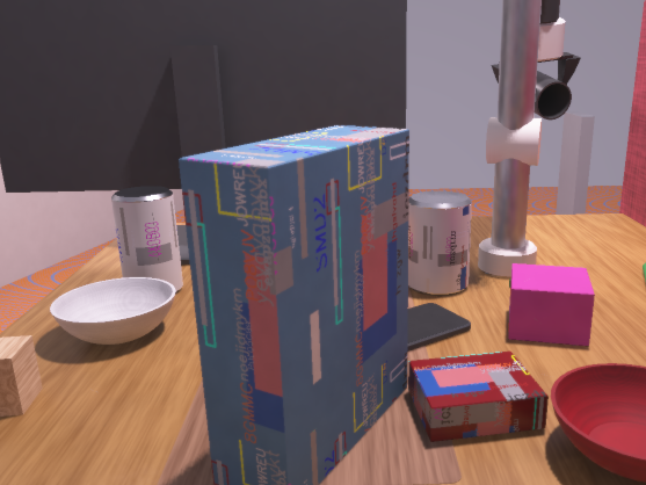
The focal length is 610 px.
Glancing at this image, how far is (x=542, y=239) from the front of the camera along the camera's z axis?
88.8cm

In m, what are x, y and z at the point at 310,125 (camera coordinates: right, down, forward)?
(-0.017, -0.162, 0.854)

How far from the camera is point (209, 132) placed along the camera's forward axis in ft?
2.738

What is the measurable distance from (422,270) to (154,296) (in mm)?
296

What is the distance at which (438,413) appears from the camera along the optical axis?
430mm

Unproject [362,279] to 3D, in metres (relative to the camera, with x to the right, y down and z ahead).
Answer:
(0.027, 0.025, 0.414)

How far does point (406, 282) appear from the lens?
0.479 m

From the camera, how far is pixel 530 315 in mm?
571

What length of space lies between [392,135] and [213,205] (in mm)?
148

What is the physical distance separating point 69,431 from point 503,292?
46.7 centimetres

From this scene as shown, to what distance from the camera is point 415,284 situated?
2.309 ft

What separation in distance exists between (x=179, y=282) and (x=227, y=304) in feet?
1.316

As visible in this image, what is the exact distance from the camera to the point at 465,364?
48.5cm

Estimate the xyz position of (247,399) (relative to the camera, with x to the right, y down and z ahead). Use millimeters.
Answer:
(-44, 93, 367)

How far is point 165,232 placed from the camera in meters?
0.707

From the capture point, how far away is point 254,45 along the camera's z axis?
0.825 metres

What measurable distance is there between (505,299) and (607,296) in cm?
12.0
